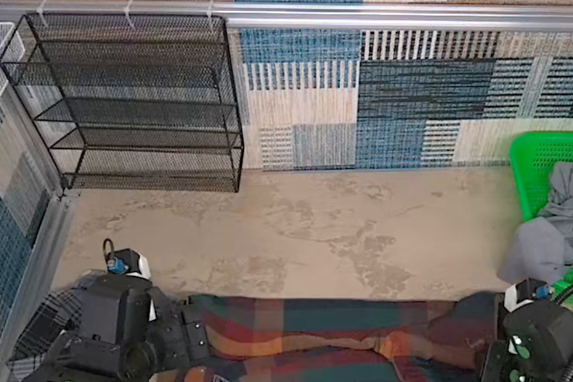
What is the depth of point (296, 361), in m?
0.938
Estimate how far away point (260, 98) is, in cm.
114.0
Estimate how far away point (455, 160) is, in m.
1.273
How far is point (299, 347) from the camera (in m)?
0.952
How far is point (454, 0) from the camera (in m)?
0.990
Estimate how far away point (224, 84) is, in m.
0.996
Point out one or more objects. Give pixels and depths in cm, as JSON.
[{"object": "black wire mesh shelf", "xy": [123, 101], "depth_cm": 113.0}]
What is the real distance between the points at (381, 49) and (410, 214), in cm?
32.0
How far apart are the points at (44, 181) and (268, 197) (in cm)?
47.1
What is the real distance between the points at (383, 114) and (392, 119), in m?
0.022
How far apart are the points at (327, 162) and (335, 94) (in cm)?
17.1
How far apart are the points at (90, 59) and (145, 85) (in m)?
0.103
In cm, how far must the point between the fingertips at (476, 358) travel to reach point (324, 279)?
35.6
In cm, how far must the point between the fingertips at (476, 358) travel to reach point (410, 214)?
42.8
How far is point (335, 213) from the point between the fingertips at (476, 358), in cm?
47.1
